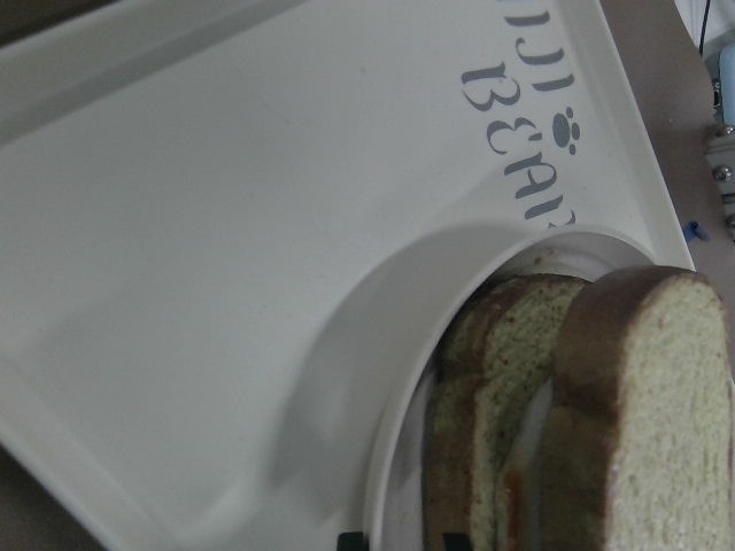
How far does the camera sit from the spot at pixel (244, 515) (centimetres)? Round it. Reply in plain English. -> 15 cm or so.
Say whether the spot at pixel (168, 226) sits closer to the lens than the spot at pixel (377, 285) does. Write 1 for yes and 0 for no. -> 1
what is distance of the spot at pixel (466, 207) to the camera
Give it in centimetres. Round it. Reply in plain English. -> 20 cm.
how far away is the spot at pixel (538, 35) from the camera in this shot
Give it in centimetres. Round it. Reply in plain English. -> It's roughly 23 cm from the lens.
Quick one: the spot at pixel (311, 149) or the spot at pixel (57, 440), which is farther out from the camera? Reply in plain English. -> The spot at pixel (311, 149) is further away.
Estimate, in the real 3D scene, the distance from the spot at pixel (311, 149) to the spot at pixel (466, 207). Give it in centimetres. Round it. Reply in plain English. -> roughly 7 cm
